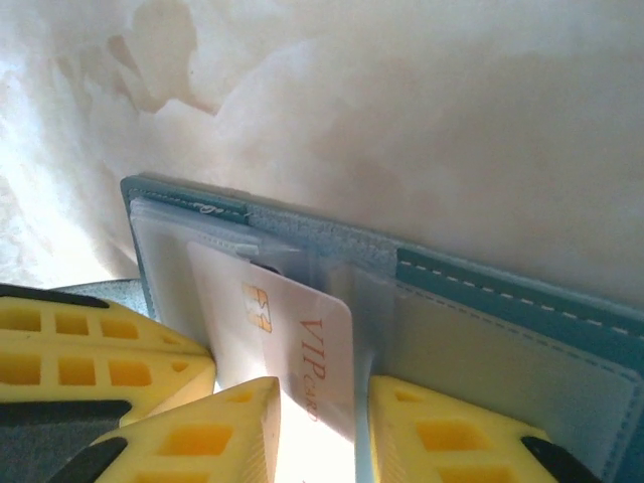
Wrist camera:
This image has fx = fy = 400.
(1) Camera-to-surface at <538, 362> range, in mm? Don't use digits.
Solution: Sixty-seven millimetres.
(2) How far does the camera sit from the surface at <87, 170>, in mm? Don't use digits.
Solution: One hundred fifty millimetres.
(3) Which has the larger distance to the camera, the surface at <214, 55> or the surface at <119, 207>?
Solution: The surface at <119, 207>.
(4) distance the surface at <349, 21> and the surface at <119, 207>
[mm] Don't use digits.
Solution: One hundred fourteen millimetres.
